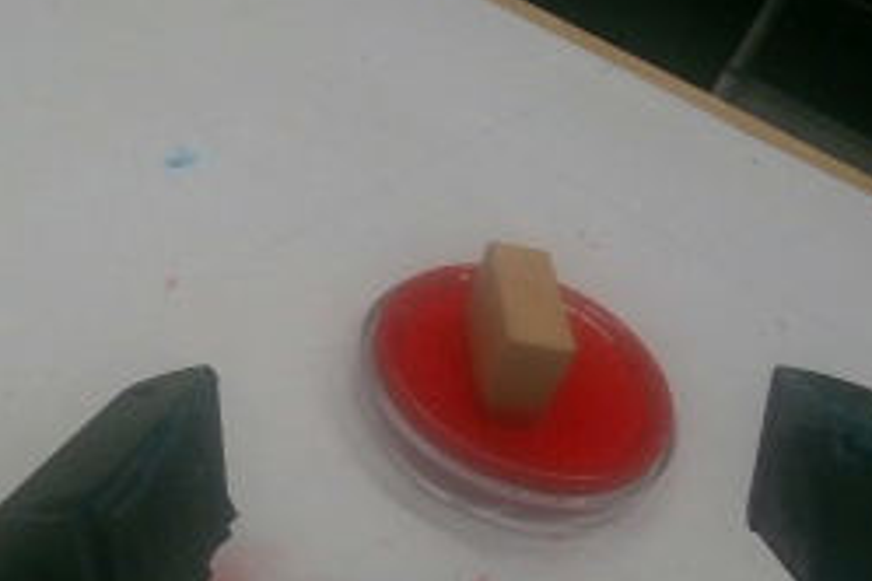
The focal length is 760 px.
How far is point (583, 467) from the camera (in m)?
0.165
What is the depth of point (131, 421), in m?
0.081
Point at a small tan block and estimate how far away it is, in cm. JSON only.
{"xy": [520, 334], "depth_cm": 15.4}
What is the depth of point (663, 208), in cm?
30.2
